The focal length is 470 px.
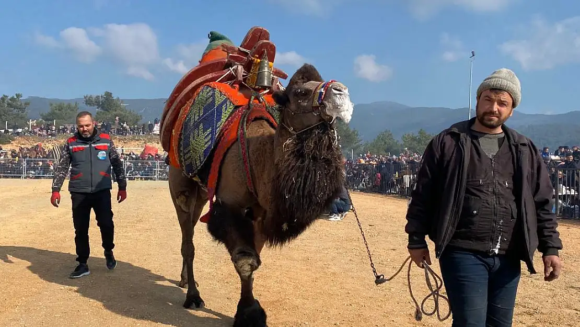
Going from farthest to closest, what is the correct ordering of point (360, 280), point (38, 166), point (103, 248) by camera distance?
1. point (38, 166)
2. point (103, 248)
3. point (360, 280)

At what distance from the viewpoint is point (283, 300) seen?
5.43m

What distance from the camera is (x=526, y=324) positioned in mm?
4688

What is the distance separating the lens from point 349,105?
347 cm

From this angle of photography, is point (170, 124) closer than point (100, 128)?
Yes

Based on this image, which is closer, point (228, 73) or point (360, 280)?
point (228, 73)

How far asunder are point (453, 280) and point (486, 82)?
1213 millimetres

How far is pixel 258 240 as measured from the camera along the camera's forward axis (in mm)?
4445

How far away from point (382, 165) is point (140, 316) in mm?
19453

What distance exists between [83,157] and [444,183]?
5.35m

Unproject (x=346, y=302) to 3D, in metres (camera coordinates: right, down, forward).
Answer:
(0.65, 1.60, 5.41)

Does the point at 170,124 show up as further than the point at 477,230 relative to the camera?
Yes

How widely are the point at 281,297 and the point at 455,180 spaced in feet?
10.9

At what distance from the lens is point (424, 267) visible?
120 inches

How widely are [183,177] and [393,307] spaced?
2894 millimetres

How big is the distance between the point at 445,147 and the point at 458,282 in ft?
2.66

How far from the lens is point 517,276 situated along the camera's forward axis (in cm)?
286

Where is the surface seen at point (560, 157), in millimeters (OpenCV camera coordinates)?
(11663, -248, 20172)

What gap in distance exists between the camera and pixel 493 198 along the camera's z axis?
109 inches

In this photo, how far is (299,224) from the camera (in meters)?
3.88

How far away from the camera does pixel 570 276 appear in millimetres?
6789

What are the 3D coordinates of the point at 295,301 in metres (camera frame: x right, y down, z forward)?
(0.06, 1.59, 5.39)

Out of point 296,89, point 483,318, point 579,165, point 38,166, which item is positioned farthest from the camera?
point 38,166
